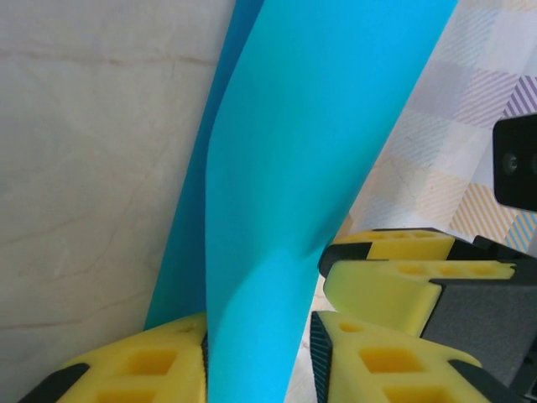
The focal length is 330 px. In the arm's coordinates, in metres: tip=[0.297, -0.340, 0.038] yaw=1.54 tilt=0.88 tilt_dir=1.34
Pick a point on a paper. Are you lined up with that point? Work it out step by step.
Paper: pixel (294, 168)
Going straight down, the gripper lands at: (235, 305)
Offset right in the image ~ 0.030 m
Offset up in the image ~ 0.033 m
Image right, in the arm's axes = (cos(yaw), sin(yaw)) = (cos(1.54), sin(1.54)) = (0.031, 1.000)
Image up, in the arm's axes = (-sin(yaw), cos(yaw)) = (-1.000, 0.031)
Move = offset right * image right + offset up * image up = 0.030 * (0.031, 1.000) + 0.033 * (-1.000, 0.031) = (-0.032, 0.031) m
New position = tip + move = (0.297, -0.340) + (-0.032, 0.031) = (0.265, -0.309) m
Length of the move = sqrt((-0.032)**2 + 0.031**2) = 0.045 m
Lined up (within 0.02 m)? 0.045 >= 0.02, so no
